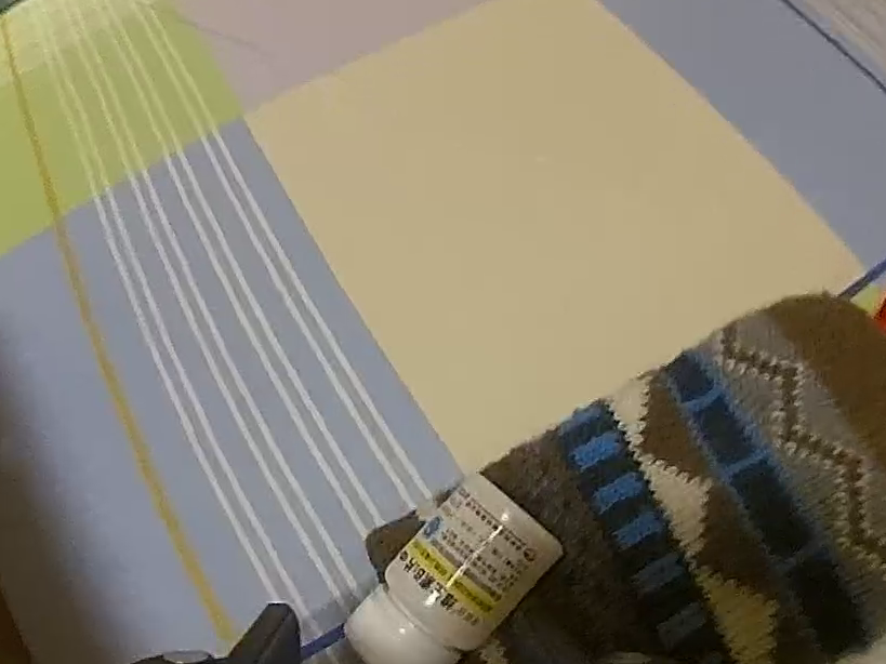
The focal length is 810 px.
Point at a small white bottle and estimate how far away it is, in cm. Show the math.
Location: (477, 553)
Edges: (402, 550), (493, 629)
Size in pixels = sqrt((493 - 402)^2 + (629 - 550)^2) = 121 px
Actual size: about 2.6 cm
Distance = focal length * actual size / size in pixels = 810 * 2.6 / 121 = 17.4 cm
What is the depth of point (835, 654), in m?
0.138
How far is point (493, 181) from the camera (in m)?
0.245
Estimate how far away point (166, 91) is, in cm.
27.4
